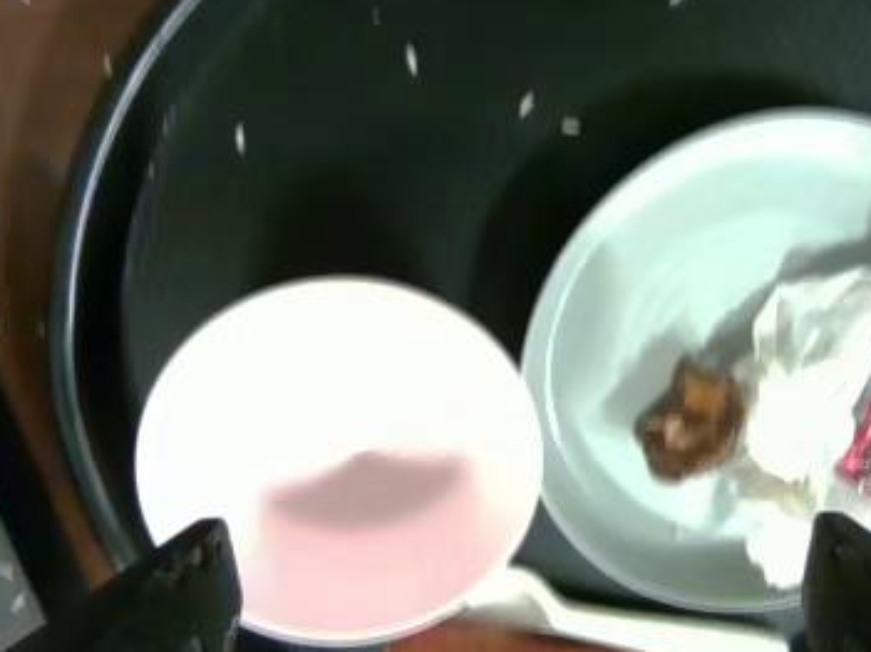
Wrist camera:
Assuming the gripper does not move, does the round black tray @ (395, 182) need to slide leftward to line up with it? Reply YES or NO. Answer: NO.
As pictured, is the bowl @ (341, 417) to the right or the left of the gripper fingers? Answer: left
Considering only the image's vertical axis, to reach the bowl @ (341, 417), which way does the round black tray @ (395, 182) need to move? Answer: down
